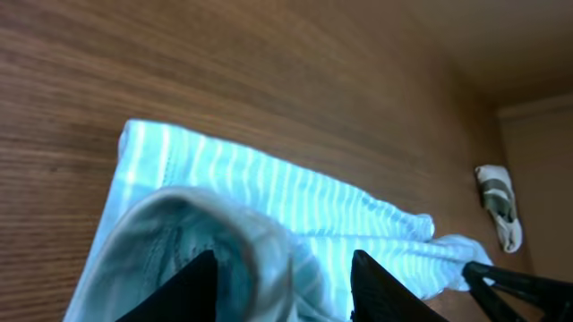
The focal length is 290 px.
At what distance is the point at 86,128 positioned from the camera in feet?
0.372

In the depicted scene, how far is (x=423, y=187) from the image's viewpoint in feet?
1.042

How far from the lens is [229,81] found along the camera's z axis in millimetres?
167

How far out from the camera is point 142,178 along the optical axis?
0.373 ft

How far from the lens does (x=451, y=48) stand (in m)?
0.476

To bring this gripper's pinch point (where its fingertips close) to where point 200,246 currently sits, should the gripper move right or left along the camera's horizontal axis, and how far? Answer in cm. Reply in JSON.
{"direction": "left", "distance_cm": 3.4}

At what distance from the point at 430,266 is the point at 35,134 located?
0.253 meters

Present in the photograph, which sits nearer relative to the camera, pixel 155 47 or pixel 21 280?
pixel 21 280

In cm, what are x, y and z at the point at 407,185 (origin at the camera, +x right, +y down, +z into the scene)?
(12.1, 2.4, 29.3)

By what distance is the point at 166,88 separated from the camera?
14.0 centimetres

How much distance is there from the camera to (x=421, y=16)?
1.343 ft

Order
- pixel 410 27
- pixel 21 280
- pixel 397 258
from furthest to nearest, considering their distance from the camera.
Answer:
pixel 410 27 → pixel 397 258 → pixel 21 280

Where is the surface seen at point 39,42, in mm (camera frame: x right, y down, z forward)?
(-94, -45, 109)

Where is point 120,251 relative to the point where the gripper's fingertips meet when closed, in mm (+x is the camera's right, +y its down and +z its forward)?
(-57, -3, 4)

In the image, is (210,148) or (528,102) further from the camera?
(528,102)

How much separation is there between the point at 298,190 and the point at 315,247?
3.6cm

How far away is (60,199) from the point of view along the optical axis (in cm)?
10.3

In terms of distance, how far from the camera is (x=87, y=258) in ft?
0.345

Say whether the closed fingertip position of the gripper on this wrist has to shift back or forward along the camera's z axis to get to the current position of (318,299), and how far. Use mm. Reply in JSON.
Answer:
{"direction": "forward", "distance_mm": 58}

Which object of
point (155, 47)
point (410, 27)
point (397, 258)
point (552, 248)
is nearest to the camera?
point (155, 47)

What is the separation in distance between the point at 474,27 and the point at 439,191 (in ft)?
0.888

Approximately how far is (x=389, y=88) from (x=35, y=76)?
29.1 centimetres

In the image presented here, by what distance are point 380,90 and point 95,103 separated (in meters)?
0.251

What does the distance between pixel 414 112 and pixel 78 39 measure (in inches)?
12.85

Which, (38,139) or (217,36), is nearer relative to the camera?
(38,139)

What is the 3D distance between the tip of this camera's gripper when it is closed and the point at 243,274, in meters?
0.027

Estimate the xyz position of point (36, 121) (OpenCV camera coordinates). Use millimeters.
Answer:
(-90, -15, 103)
